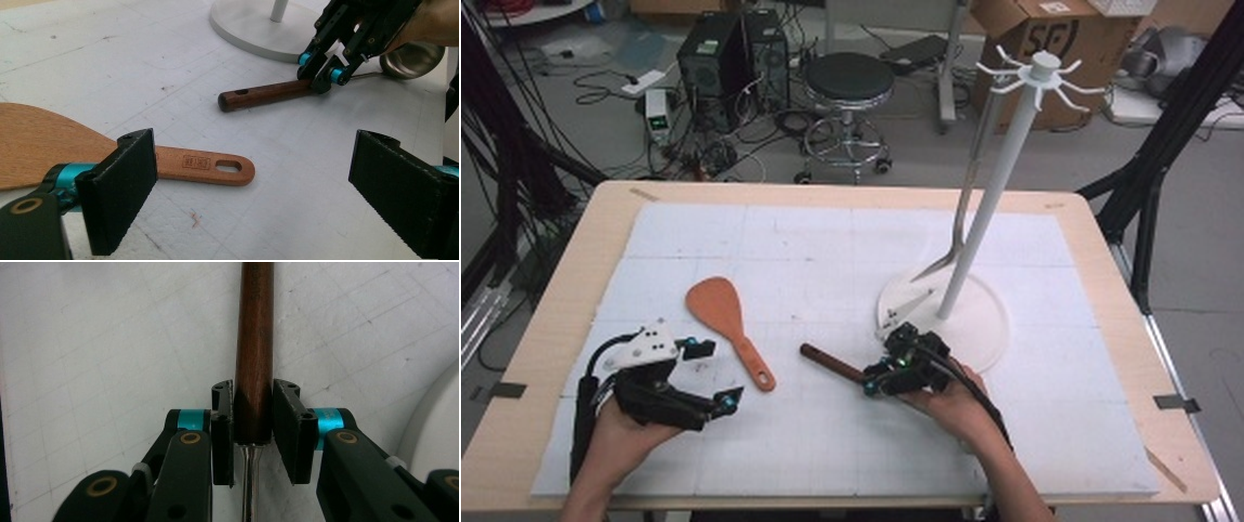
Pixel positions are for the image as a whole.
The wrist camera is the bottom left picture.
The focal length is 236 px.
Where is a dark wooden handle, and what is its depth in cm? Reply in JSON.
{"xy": [254, 354], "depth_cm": 9.2}
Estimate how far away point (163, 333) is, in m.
0.142
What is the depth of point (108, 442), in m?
0.129
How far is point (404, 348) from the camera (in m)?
0.108
